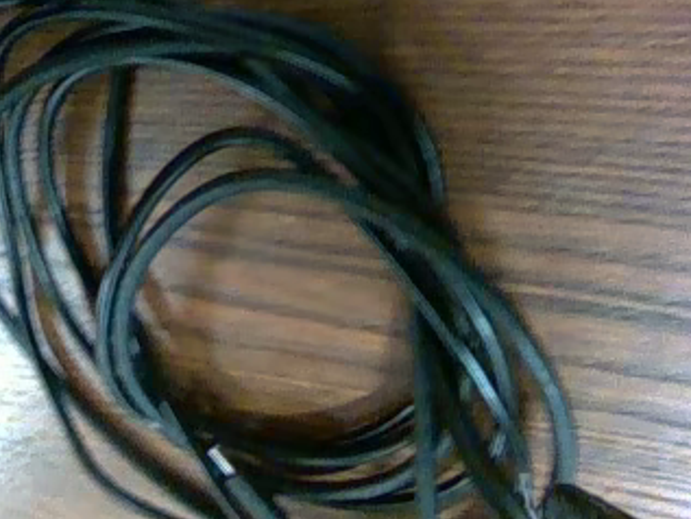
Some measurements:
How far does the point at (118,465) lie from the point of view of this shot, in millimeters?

Close to 177 mm.

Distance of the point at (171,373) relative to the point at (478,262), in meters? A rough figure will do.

They're about 0.07 m apart.

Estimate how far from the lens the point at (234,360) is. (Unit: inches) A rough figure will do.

Roughly 6 in from the viewpoint.

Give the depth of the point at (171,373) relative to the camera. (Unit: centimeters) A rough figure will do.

About 16 cm from the camera.

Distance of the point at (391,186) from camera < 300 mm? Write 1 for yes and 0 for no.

1

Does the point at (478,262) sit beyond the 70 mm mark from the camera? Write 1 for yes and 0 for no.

1

